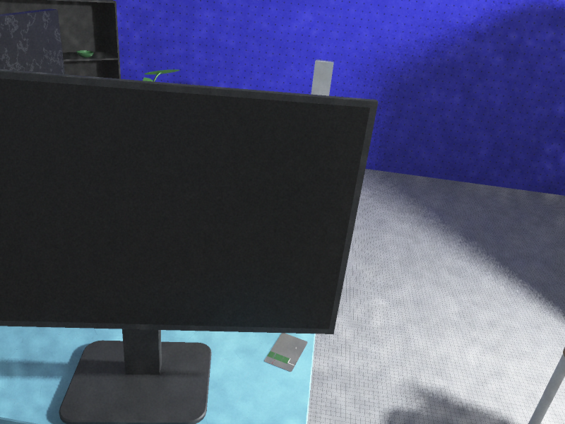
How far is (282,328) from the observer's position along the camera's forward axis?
74.2 cm

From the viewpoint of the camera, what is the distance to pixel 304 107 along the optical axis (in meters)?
0.579

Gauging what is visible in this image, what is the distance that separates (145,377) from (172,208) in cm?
32.2

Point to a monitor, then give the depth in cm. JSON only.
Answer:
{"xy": [171, 225], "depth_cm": 64.2}

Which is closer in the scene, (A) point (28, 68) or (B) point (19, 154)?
(B) point (19, 154)

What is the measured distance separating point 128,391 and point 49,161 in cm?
38.6

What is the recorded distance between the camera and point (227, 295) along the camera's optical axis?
70.3cm

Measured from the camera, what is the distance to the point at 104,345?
82.7 centimetres

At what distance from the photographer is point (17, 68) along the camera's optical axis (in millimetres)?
1058

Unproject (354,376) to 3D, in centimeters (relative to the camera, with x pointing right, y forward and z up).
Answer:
(26.3, 172.5, -60.3)

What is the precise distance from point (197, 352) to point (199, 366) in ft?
0.105

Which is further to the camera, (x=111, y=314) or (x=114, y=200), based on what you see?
(x=111, y=314)

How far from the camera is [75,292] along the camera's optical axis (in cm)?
68.2

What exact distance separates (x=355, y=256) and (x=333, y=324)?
174.0 cm

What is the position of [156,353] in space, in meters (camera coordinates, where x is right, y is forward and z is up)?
(-0.204, 0.760, -0.229)

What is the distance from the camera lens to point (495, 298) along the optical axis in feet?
7.378

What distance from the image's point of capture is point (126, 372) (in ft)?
2.539

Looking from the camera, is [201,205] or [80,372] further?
[80,372]

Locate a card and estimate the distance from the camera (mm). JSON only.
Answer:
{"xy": [286, 352], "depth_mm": 869}
